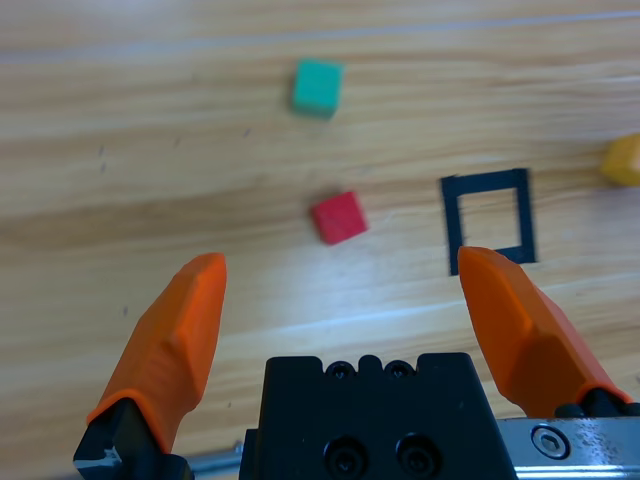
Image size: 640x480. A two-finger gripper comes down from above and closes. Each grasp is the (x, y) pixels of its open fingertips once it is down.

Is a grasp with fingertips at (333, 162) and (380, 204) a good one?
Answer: No

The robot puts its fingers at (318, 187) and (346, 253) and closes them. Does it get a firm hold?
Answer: Yes

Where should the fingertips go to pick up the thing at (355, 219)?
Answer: [[306, 231], [365, 207]]

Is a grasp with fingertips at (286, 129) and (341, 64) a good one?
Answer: Yes

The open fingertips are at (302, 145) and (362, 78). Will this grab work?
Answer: No

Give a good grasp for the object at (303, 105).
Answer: [[282, 90], [346, 101]]

